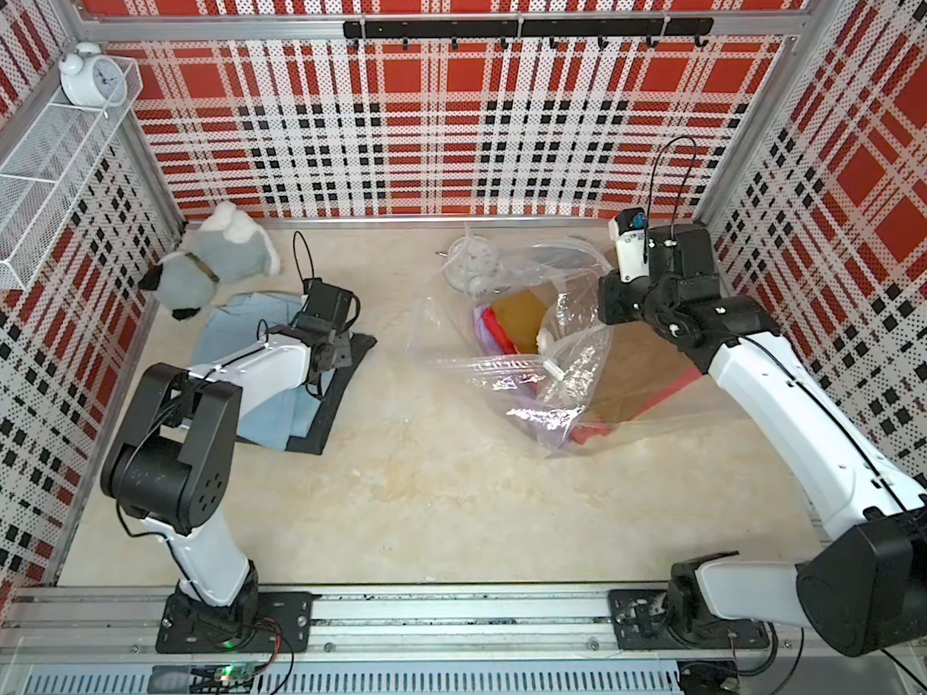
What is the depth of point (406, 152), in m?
1.17
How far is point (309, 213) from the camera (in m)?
1.28
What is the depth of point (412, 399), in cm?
96.2
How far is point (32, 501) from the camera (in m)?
0.81
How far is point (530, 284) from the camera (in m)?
0.89
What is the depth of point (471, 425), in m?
0.94
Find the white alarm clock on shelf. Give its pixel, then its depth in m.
(90, 78), 0.811 m
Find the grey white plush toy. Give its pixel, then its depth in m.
(231, 243), 1.078 m
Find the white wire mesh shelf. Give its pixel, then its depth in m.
(4, 241), 0.698 m
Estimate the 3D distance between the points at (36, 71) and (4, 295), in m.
0.34
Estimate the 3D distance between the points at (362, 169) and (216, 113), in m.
0.31
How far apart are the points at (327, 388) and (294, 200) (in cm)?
50.1
